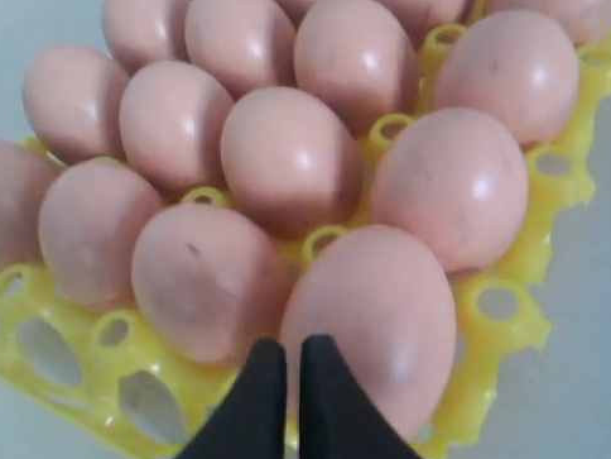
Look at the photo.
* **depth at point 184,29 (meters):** 0.231
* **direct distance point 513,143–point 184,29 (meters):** 0.130
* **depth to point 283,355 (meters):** 0.108
